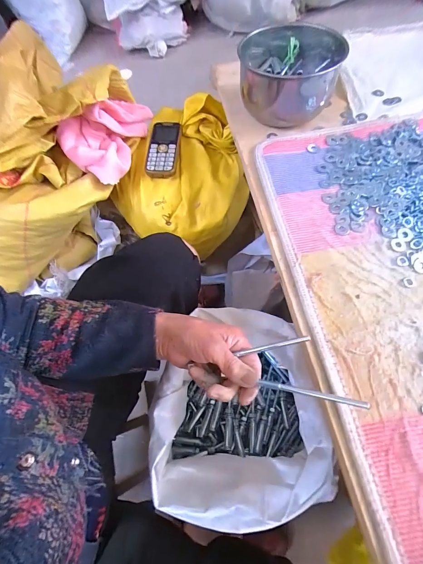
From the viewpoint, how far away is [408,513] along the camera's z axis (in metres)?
0.248

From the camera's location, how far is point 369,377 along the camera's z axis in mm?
299

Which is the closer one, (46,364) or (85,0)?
(46,364)

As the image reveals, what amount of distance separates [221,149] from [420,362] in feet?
1.601

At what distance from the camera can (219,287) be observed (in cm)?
91.6

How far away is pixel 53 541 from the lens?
0.205 metres

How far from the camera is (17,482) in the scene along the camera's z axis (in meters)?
0.226

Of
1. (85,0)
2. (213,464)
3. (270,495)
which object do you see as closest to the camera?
(270,495)

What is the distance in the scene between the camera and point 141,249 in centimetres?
42.9

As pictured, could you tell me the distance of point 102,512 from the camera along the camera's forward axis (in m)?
0.341

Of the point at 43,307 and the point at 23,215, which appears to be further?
the point at 23,215

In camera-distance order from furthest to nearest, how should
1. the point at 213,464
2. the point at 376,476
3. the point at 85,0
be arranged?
the point at 85,0, the point at 213,464, the point at 376,476

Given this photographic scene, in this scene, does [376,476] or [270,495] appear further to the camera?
[270,495]

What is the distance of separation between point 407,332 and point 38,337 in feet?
1.406

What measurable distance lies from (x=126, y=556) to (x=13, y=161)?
1.938ft

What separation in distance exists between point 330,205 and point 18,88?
0.489m

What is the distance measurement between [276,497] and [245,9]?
1.935 metres

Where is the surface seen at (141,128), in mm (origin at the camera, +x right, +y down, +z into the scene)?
(-137, -300, 562)

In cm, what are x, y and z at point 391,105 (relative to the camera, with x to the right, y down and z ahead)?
(32.9, -32.3, 52.4)

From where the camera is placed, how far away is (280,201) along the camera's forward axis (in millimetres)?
411

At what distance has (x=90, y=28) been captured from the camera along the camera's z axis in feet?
4.582

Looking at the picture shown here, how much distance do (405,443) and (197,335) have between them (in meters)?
0.224

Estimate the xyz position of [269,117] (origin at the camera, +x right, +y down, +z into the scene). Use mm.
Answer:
(102, -287, 500)
